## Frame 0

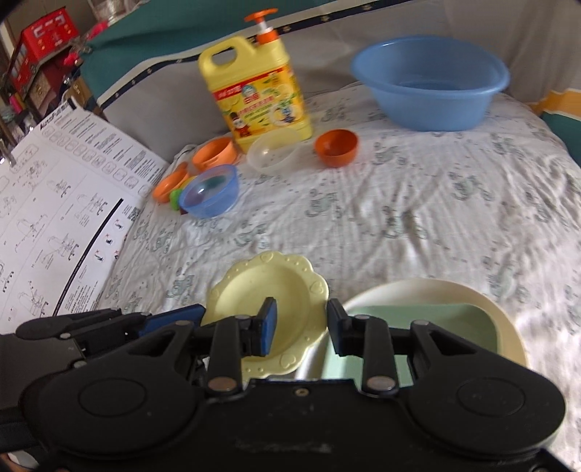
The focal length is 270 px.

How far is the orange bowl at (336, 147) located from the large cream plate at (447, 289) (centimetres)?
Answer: 27.5
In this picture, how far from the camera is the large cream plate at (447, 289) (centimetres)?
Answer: 20.4
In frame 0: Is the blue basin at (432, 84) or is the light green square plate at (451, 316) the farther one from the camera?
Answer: blue basin
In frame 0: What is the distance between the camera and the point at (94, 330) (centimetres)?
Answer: 12.5
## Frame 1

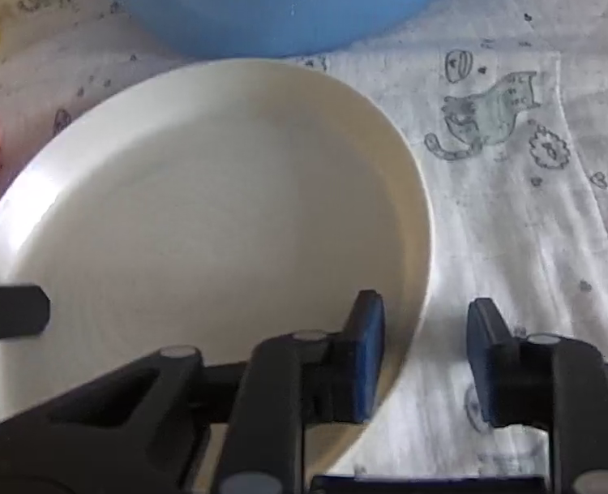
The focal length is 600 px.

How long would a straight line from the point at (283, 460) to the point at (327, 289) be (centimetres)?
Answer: 10.8
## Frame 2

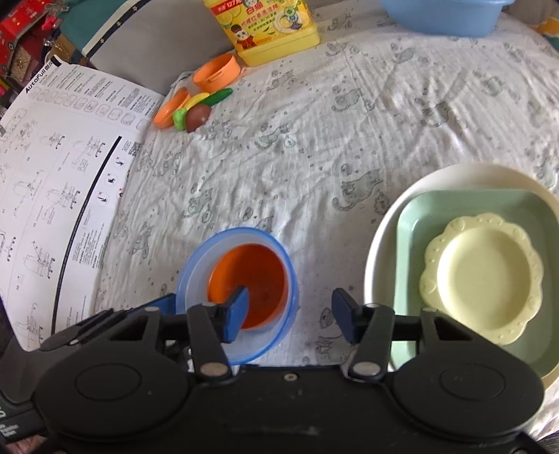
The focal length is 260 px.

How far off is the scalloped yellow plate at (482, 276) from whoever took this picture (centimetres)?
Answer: 14.4
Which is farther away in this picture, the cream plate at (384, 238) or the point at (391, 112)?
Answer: point at (391, 112)
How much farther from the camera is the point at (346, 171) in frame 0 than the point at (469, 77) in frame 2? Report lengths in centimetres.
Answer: 15.8
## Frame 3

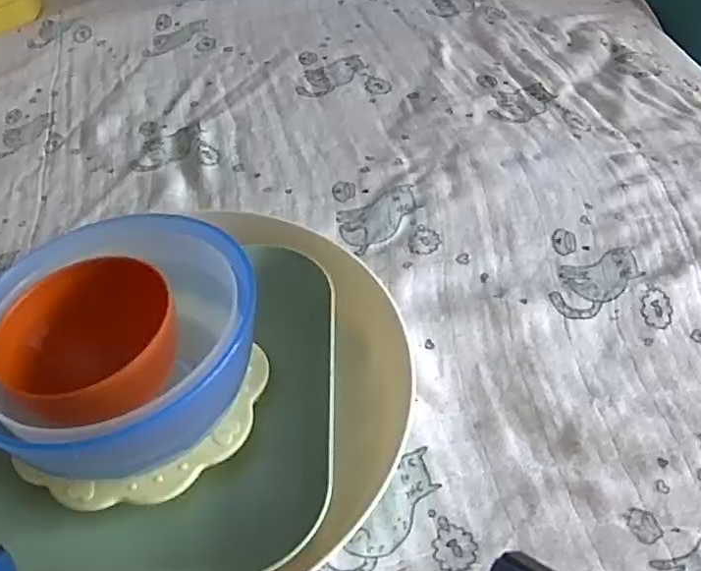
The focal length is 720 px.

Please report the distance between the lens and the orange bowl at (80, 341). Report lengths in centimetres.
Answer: 24.8
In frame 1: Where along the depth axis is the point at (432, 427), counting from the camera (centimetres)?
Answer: 15.9
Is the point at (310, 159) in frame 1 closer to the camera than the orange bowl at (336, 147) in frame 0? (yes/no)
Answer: yes
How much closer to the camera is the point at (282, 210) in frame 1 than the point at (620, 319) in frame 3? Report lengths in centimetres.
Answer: 8.3
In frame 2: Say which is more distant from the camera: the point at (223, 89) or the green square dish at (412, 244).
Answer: point at (223, 89)
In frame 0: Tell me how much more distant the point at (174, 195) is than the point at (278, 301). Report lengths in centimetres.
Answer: 29.0
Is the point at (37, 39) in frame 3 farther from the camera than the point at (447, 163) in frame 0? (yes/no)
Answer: yes
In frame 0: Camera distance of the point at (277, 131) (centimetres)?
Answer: 44.6
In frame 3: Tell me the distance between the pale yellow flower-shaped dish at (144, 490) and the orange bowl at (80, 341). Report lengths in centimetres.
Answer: 6.3
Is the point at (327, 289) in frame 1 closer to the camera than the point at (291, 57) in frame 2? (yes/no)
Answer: yes
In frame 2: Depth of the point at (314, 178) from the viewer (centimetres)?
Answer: 24.5
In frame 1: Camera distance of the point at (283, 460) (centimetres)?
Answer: 6.7
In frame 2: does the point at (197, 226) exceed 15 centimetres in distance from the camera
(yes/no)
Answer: yes
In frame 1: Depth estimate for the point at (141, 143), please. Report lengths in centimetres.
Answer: 22.2
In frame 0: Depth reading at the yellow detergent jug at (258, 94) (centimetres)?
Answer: 40.6
